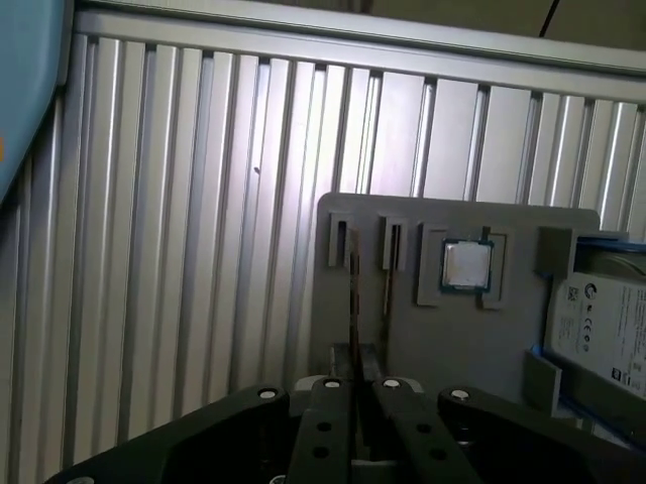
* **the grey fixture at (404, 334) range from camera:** 0.287 meters.
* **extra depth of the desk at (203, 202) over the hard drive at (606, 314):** 0.055 meters.
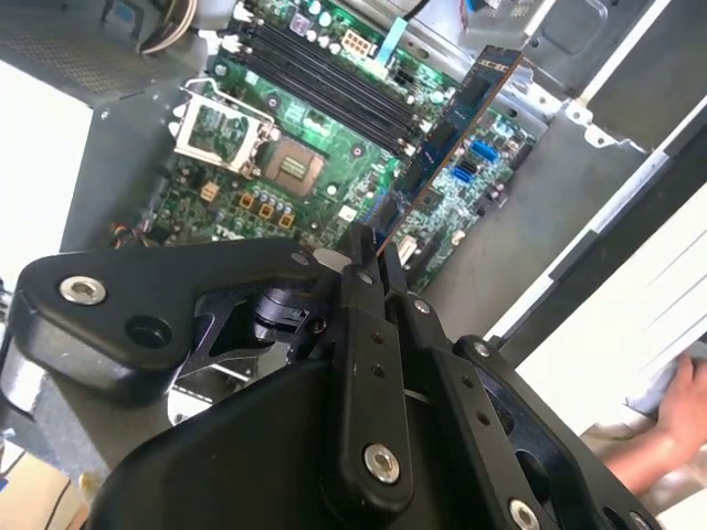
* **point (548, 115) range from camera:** 0.339 meters.
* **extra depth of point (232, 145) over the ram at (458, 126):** 0.212 meters.
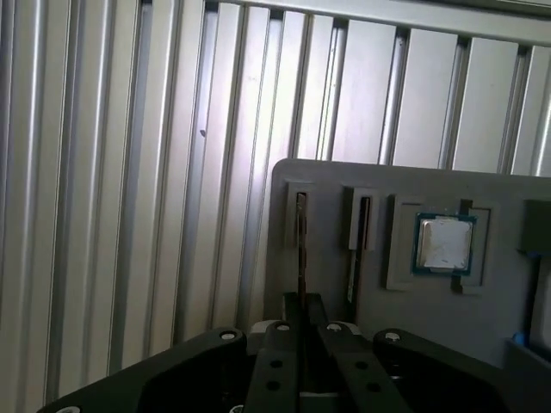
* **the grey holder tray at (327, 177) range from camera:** 0.205 meters.
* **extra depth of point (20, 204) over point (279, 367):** 0.119 meters.
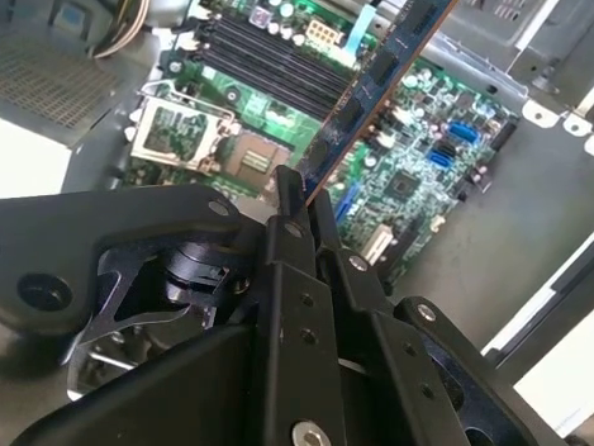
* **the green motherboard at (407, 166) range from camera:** 0.382 meters.
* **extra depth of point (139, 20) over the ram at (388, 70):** 0.177 meters.
